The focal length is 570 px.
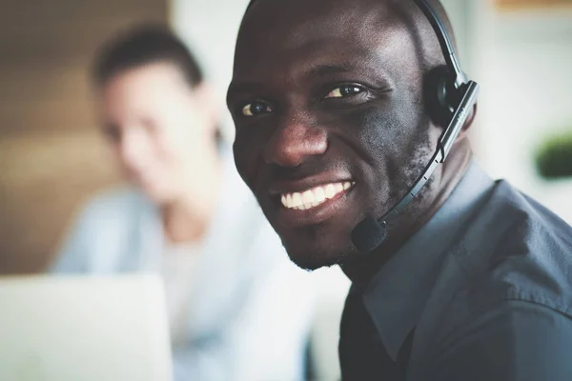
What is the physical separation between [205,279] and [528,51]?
1231 mm

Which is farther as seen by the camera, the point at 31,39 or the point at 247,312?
the point at 31,39

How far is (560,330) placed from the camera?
1.31 ft

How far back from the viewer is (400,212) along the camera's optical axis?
54 cm

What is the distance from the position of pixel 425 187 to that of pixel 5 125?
1902mm

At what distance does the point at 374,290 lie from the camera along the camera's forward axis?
57 centimetres

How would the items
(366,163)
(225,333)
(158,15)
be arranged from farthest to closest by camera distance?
1. (158,15)
2. (225,333)
3. (366,163)

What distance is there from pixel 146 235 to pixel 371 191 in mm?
1182

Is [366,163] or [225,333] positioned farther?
[225,333]

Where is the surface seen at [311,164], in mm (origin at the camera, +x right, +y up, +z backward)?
(22, 23, -500)

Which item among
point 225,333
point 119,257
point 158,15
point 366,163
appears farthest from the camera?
point 158,15

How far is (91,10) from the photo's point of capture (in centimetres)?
203

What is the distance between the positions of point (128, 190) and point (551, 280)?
1.49 m

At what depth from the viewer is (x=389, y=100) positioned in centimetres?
51

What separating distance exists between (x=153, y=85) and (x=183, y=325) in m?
0.68

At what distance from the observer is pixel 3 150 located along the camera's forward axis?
2049 millimetres

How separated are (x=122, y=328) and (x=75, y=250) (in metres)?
1.11

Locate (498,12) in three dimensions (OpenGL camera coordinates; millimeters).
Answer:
(664, 556, -1788)

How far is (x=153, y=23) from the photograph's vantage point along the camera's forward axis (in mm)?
2020

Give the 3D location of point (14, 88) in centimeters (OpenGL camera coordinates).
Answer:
(-97, 37, -205)

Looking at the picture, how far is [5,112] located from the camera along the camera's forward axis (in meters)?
2.05

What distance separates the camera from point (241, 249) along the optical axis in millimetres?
1478

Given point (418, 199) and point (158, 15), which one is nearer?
point (418, 199)
